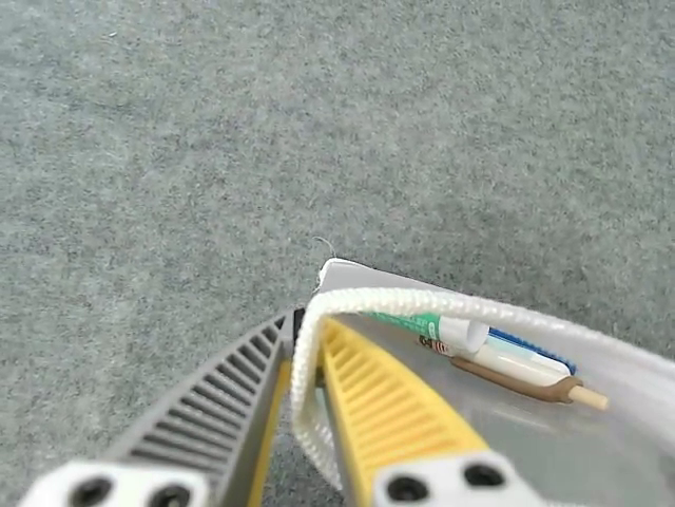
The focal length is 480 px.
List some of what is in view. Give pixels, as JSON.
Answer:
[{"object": "pouch", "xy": [591, 424]}, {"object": "brown pencil", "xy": [522, 383]}, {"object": "blue pen", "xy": [533, 352]}, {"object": "tube", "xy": [438, 329]}]

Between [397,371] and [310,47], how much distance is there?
0.284 m

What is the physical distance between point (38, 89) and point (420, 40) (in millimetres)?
258

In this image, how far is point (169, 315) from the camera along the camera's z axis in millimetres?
283

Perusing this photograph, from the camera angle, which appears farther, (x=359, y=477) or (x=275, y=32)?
(x=275, y=32)

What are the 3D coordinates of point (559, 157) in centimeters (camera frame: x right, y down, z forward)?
(17.4, -6.6, 35.8)

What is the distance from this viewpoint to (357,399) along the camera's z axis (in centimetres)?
10.1

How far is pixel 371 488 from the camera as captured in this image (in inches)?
2.79

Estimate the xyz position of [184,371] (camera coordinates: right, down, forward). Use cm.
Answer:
(-8.2, 7.2, 27.8)

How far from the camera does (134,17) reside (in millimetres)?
315

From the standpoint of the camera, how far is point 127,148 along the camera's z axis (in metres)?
0.297

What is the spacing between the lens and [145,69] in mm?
309

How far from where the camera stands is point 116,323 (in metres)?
0.276

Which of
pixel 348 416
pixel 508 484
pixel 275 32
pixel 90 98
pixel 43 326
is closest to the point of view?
pixel 508 484

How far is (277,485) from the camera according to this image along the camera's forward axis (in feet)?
0.903

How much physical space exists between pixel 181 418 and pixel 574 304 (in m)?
0.317

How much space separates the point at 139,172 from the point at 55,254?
67 millimetres

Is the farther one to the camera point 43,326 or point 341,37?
point 341,37
